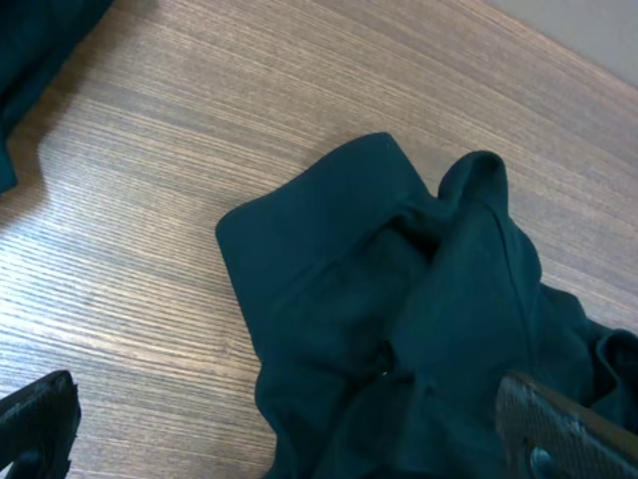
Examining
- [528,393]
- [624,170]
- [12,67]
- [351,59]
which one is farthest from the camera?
[624,170]

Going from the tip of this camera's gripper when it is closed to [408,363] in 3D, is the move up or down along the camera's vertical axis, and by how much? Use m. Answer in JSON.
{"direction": "down", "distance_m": 0.034}

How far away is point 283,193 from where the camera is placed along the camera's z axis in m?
0.26

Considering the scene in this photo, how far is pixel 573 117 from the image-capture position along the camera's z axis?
41.8cm

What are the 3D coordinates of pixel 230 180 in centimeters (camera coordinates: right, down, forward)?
(-5.5, -3.7, 26.5)

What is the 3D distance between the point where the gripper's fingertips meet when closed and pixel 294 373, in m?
0.14

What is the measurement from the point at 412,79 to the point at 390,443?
0.27 meters

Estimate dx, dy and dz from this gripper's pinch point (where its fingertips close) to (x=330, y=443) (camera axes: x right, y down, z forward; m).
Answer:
(0.013, 0.074, 0.132)

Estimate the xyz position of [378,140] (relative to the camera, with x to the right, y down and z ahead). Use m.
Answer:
(0.036, -0.062, 0.272)

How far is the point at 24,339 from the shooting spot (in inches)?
7.91

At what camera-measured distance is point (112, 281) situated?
22.4 cm

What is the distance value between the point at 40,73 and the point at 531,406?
9.89 inches

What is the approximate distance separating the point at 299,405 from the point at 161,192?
0.14 m

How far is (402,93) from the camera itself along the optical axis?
341 mm

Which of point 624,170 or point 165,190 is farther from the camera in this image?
point 624,170

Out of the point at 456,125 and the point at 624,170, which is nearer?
the point at 456,125

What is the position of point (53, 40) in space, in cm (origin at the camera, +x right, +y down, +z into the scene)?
(-13.6, -10.2, 21.1)

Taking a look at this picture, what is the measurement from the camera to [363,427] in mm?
230

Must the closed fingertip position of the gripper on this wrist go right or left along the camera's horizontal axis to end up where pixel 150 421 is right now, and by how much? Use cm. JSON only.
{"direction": "left", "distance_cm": 7.9}

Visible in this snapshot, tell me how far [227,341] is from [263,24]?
0.22 metres

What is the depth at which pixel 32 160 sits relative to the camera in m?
0.22

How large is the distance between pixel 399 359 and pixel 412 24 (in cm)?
28.0

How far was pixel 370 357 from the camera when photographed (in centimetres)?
24.2

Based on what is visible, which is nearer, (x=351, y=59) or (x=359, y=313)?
(x=359, y=313)

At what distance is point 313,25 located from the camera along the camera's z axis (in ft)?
1.06

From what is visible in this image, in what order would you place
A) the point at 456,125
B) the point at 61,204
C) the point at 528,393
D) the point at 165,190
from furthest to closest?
1. the point at 456,125
2. the point at 165,190
3. the point at 61,204
4. the point at 528,393

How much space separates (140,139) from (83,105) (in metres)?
0.04
